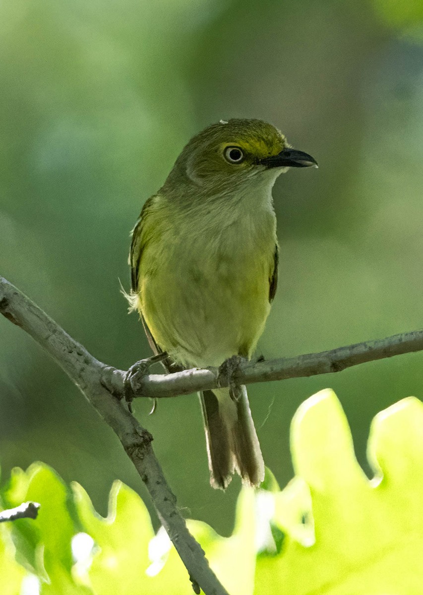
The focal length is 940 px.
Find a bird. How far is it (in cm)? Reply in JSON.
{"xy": [214, 273], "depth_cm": 25.9}
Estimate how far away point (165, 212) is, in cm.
27.6
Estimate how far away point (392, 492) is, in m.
0.19
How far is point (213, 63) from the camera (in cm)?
32.2
